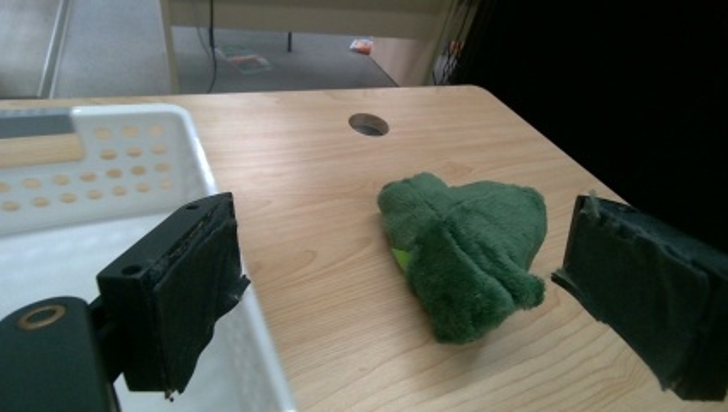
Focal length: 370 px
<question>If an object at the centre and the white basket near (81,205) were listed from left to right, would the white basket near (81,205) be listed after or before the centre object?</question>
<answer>before</answer>
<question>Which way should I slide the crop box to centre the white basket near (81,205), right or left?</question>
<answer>left</answer>
